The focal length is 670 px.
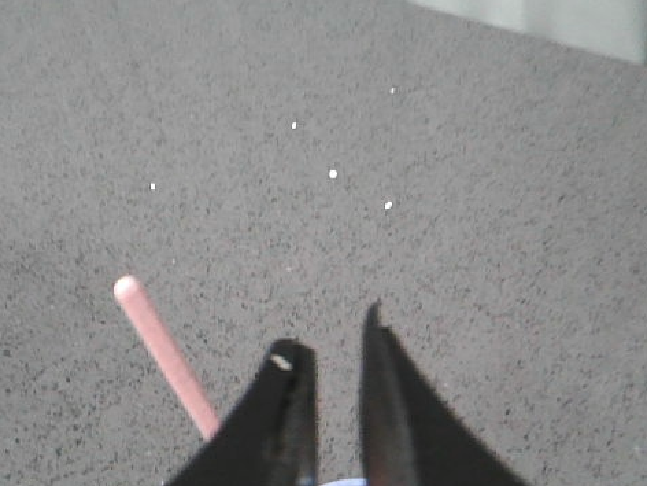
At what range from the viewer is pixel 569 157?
0.518 meters

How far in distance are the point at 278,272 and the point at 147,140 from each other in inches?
8.08

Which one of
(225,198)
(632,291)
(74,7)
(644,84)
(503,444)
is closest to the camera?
(503,444)

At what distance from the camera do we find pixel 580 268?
0.445 meters

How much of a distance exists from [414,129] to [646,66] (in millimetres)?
215

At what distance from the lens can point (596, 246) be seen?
456 millimetres

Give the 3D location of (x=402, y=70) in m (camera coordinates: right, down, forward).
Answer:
(0.074, -0.161, 0.623)

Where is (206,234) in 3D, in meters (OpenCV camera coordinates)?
(-0.087, -0.007, 0.503)

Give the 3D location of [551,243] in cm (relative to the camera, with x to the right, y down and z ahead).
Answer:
(15.5, 0.0, 46.2)

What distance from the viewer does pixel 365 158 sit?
54.3 cm

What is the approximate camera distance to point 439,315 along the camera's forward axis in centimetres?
43.1

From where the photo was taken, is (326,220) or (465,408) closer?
(465,408)

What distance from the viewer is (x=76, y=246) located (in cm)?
50.8

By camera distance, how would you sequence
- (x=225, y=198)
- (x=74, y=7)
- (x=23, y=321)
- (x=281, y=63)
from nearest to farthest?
1. (x=23, y=321)
2. (x=225, y=198)
3. (x=281, y=63)
4. (x=74, y=7)

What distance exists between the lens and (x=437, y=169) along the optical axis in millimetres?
525

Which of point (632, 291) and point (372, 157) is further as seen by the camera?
point (372, 157)

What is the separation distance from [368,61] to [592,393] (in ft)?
1.241

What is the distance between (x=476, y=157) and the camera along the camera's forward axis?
1.740ft

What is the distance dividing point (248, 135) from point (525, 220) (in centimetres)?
24.4

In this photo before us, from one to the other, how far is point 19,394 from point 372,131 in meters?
0.327

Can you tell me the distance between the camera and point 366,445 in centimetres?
10.6

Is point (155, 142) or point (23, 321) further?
point (155, 142)

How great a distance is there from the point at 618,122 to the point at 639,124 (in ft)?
0.049
